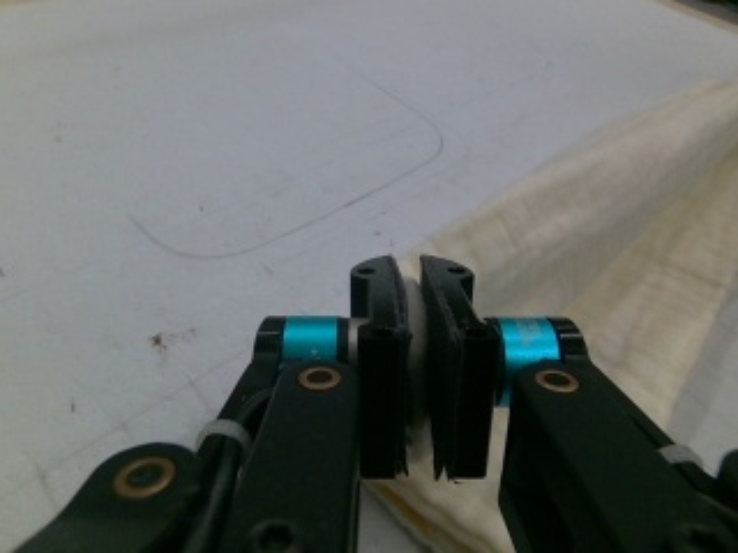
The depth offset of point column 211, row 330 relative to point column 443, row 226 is -4.6 cm.
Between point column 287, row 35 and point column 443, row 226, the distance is 17.2 cm.
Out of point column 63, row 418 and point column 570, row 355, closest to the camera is point column 570, row 355.
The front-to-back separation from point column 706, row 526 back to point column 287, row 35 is 24.3 cm.
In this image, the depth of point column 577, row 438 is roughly 6.0 cm.
